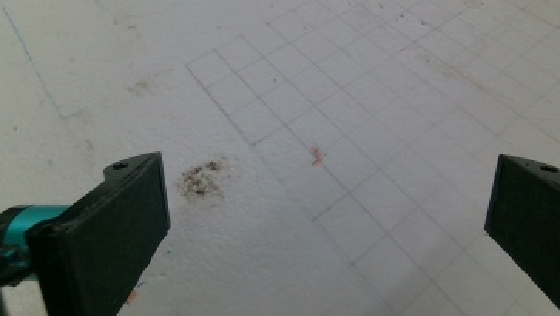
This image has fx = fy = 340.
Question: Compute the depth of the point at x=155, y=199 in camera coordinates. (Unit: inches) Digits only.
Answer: 3.6

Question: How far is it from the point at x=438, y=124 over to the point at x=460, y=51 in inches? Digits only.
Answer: 2.3

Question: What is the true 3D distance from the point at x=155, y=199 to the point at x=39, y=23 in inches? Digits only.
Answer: 8.2

